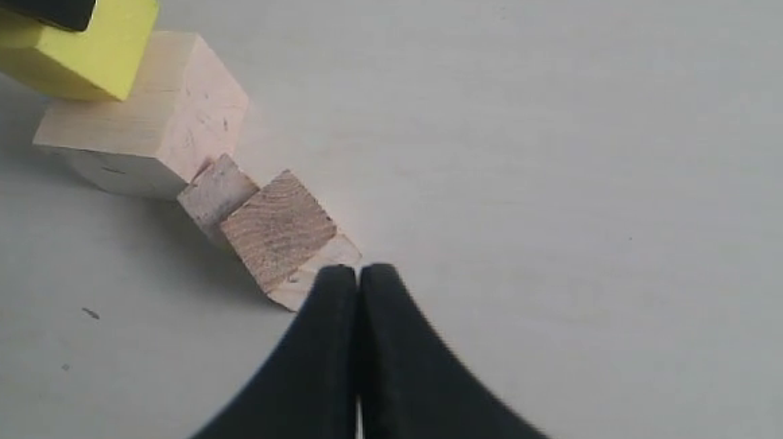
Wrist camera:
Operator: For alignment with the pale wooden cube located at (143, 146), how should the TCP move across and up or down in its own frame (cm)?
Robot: left: 10.8 and down: 5.8
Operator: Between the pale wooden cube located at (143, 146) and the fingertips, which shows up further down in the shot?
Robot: the fingertips
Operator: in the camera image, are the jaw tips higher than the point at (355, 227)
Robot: no
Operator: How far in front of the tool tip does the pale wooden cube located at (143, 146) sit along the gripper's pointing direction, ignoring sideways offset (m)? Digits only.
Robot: 0.229
